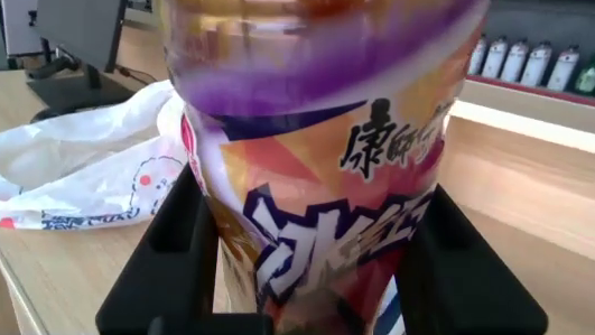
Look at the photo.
(1) Checking: how far is pixel (99,267) from my camera right now?
[1] 70.1 cm
[2] 37.3 cm
Solution: [2] 37.3 cm
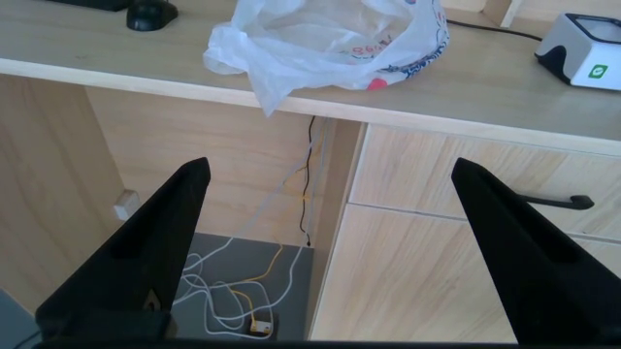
(2) Checking: how far is pixel (61,330) from my camera right now?
[1] 9.6 cm
[2] 6.0 cm
Solution: [2] 6.0 cm
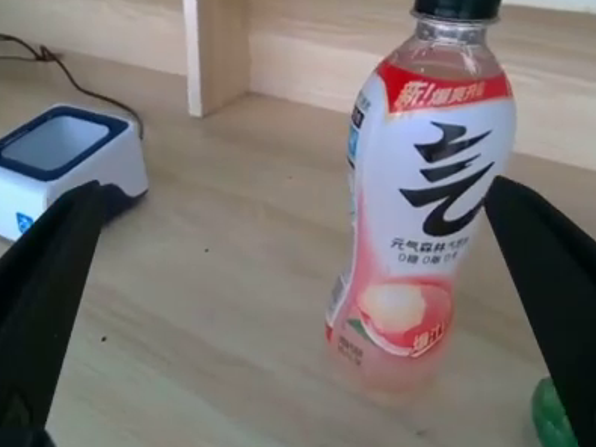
(3) Checking: how far is pixel (148,169) from my camera right now?
[1] 46.4 cm
[2] 8.4 cm
[3] 14.9 cm
[4] 26.3 cm
Solution: [1] 46.4 cm
